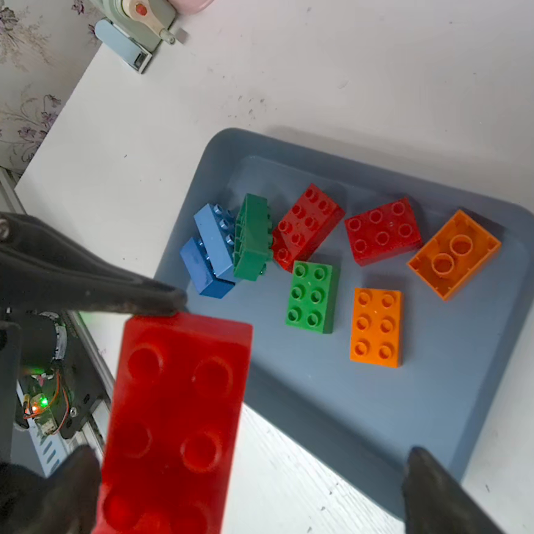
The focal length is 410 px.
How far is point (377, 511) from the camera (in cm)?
28.0
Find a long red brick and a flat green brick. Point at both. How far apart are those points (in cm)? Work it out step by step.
Long red brick: pixel (177, 441), depth ≈ 10.7 cm
Flat green brick: pixel (311, 296), depth ≈ 31.6 cm
Offset in the image plane ≈ 7.2 cm
Depth offset = 31.6 − 10.7 = 20.9 cm
Total distance = √(offset in the image plane² + depth offset²) = √(7.2² + 20.9²) = 22.1 cm
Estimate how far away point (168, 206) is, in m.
0.44
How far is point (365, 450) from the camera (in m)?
0.29
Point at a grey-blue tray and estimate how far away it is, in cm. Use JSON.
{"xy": [350, 415], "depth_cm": 30.1}
